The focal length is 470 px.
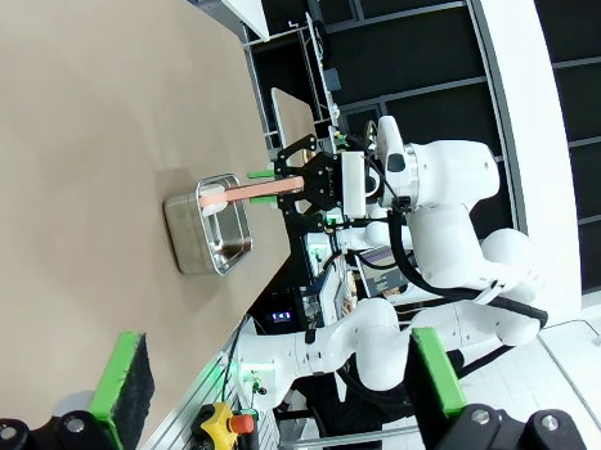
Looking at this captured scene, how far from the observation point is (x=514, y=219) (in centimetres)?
395.2

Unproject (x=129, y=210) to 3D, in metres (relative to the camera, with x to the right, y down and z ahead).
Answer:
(-0.191, -0.016, 0.498)

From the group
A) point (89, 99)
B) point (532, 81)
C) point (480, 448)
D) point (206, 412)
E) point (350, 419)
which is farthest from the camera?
point (532, 81)

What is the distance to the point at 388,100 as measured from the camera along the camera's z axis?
395.2cm

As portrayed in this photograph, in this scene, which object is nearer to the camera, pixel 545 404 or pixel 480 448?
pixel 480 448

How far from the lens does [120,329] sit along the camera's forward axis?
435 mm

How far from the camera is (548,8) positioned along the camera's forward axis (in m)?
3.430

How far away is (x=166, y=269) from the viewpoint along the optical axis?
0.559 metres

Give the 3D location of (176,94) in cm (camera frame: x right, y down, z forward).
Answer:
(-18.9, -20.1, 68.4)

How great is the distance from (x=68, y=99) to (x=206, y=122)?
0.387 metres

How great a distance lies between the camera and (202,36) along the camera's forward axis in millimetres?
856

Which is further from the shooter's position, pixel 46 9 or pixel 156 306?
pixel 156 306

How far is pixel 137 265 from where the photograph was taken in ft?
1.618

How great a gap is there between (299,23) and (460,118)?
5.478 feet

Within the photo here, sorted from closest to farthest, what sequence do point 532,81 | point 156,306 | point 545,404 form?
point 156,306
point 545,404
point 532,81

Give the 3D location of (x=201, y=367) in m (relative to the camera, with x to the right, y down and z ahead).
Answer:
(-0.131, 0.191, 0.596)

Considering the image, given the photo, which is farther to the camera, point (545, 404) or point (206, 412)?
point (545, 404)

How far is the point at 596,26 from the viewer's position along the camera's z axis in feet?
11.107

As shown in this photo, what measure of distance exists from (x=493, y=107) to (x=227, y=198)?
3790mm

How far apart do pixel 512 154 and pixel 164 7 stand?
3740 millimetres

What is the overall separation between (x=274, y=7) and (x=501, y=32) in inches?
80.48

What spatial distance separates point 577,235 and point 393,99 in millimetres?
2122

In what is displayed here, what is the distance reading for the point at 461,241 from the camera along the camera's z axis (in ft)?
2.124
